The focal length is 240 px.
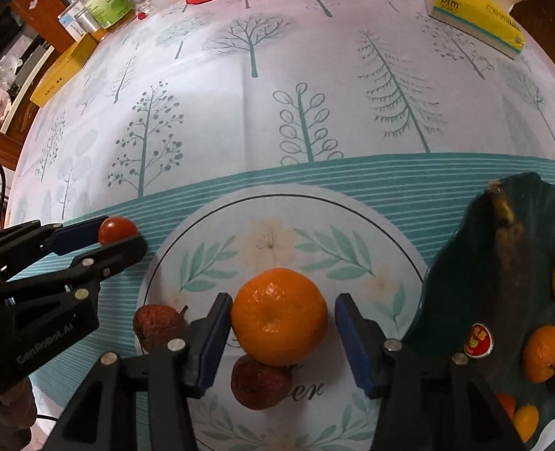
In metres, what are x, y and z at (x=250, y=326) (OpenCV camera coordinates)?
(-0.012, 0.043, 0.096)

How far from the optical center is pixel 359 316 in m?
0.093

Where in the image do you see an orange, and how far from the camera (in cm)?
[279, 317], 9.5 cm

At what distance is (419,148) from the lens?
13.1cm

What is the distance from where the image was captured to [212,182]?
0.489ft

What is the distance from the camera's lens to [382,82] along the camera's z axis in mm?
146

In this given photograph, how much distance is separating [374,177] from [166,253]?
5.46 inches

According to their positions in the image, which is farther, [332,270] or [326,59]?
[326,59]

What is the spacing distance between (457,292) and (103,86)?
410 millimetres

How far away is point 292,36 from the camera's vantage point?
0.172 metres

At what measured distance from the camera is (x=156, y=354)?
0.067m

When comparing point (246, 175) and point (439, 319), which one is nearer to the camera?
point (439, 319)

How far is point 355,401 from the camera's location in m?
0.106

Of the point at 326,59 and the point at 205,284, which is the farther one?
the point at 326,59

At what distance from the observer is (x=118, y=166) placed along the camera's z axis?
0.171m

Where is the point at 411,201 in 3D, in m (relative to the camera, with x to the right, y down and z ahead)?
(0.079, -0.015, 0.125)

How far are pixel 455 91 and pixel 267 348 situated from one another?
23.0 centimetres

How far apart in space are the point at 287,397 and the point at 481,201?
0.155 metres
